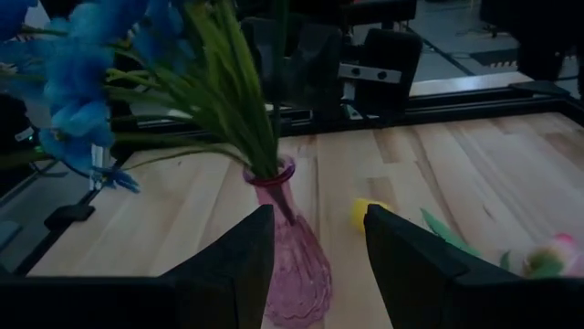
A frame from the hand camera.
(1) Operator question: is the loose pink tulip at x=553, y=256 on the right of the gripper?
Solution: yes
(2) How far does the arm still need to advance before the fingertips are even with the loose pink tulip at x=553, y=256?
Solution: roughly 4.3 in
